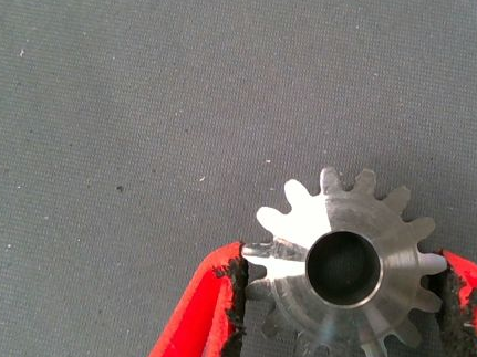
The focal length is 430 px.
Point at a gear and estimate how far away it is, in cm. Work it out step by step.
Location: (342, 260)
Edges: (256, 279), (444, 260)
Size in pixels = √((444 − 256)² + (279 − 260)²) = 189 px
True size ≈ 3.9 cm
Distance from the camera = focal length × true size / size in pixels = 430 × 3.9 / 189 = 8.9 cm
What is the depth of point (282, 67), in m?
0.120
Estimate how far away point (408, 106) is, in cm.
11.8
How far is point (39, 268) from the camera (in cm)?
11.3
